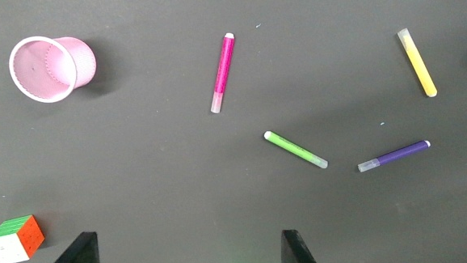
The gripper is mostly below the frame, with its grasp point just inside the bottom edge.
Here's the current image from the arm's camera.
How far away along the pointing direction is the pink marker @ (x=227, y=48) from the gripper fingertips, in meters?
Around 0.362 m

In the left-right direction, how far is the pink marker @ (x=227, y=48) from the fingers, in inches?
Right: 1.4 in

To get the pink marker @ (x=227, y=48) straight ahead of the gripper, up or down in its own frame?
Up

